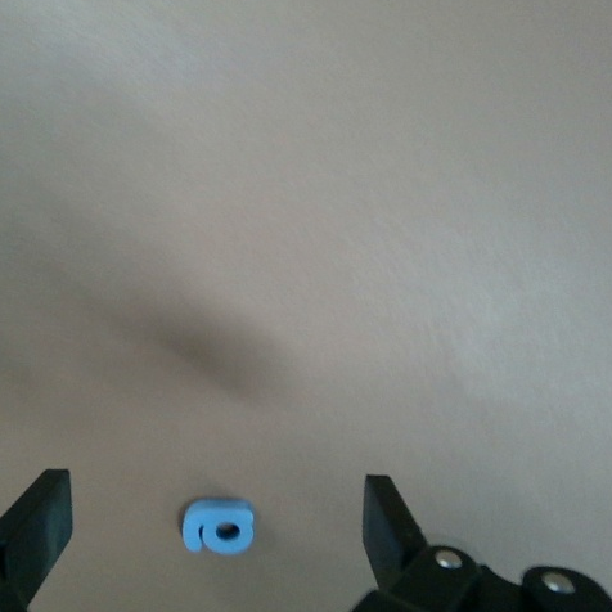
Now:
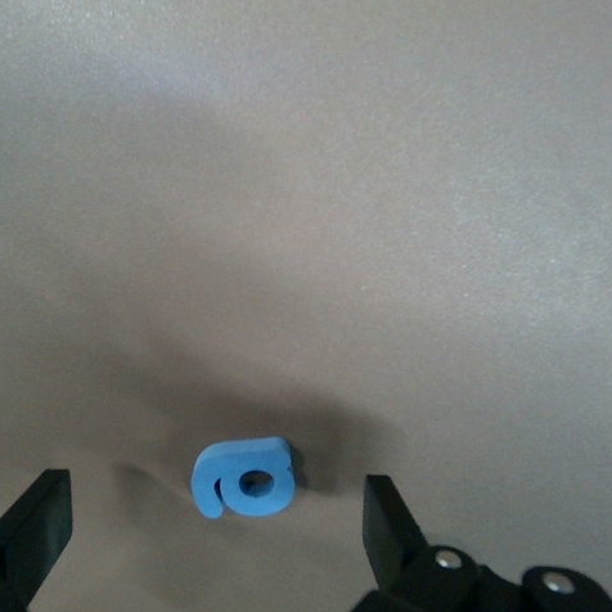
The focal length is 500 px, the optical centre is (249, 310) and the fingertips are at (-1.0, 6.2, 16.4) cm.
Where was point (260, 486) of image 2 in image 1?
[230, 534]
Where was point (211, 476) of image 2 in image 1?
[196, 522]
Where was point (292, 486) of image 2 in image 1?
[251, 536]
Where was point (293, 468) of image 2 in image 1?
[255, 524]
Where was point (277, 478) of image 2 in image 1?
[242, 530]
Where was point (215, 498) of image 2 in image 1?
[198, 538]
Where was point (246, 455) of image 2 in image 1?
[222, 511]
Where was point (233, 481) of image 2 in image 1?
[211, 528]
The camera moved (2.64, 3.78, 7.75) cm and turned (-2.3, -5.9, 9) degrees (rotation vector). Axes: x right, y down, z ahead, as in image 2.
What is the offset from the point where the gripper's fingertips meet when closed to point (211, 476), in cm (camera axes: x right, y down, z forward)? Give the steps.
In image 1: (196, 522)
Lens distortion: small
Without the rotation = (196, 522) rotated by (2.3, 5.9, -9) degrees = (279, 500)
Shift in x = 279 − 211 = 68 px
Pixels from centre = 279 − 249 = 30 px
Depth = (focal length × move right − pixels from centre × move ahead) ÷ shift = (500 × 2.64 − 30 × 7.75) ÷ 68 = (1320 − 232.5) ÷ 68 = 1087.5 ÷ 68 = 16.0 cm
Right of the camera = (x − centre x) × depth ÷ focal length = (211 − 249) × 16.0 ÷ 500 = -1.2 cm
Down from the camera = (y − centre y) × depth ÷ focal length = (476 − 310) × 16.0 ÷ 500 = 5.3 cm
From the fingertips = (right, down, depth) − fingertips = (-1.2, 5.3, 16.0) − (-1.0, 6.2, 16.4) = (-0.2, -0.9, -0.4) cm
If I closed now, would that point be between the fingertips? yes
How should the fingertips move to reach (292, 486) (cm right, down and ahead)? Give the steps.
In image 1: (251, 536)
Lens distortion: small
Without the rotation = (251, 536) rotated by (2.3, 5.9, -9) degrees = (336, 507)
Shift in x = 336 − 292 = 44 px
Pixels from centre = 336 − 249 = 87 px
Depth = (focal length × move right − pixels from centre × move ahead) ÷ shift = (500 × 2.64 − 87 × 7.75) ÷ 44 = (1320 − 674.25) ÷ 44 = 645.75 ÷ 44 = 14.7 cm
Right of the camera = (x − centre x) × depth ÷ focal length = (292 − 249) × 14.7 ÷ 500 = 1.3 cm
Down from the camera = (y − centre y) × depth ÷ focal length = (486 − 310) × 14.7 ÷ 500 = 5.2 cm
From the fingertips = (right, down, depth) − fingertips = (1.3, 5.2, 14.7) − (-1.0, 6.2, 16.4) = (2.3, -1.0, -1.7) cm
If I closed now, would that point be between the fingertips? maybe
